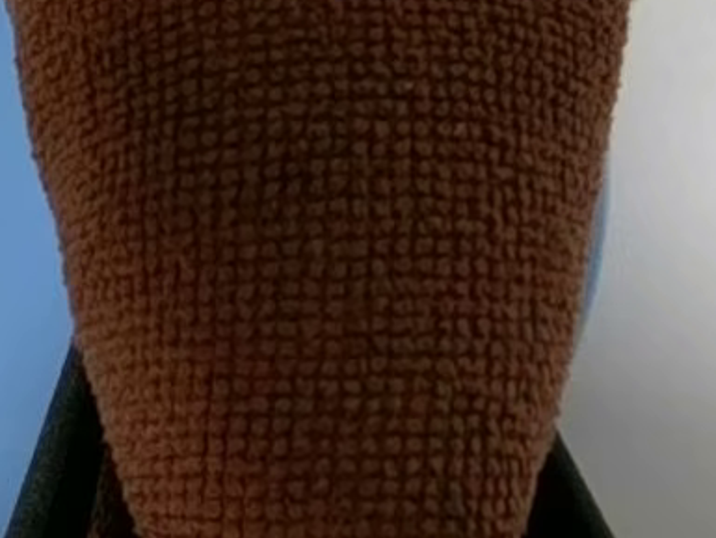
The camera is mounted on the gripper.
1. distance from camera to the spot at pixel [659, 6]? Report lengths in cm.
About 30.6 centimeters.
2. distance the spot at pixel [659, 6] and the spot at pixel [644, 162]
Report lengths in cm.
The distance is about 3.9 centimeters.
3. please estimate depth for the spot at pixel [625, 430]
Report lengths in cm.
It's 28.3 centimeters away.
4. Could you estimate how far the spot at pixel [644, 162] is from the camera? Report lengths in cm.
It's 29.7 centimeters away.
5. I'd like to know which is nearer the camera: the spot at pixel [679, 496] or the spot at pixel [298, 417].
Pretty sure it's the spot at pixel [298, 417].
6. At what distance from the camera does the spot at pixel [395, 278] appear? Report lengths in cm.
That's 7.0 centimeters.
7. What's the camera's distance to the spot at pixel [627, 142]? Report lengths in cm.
Around 29.6 centimeters.
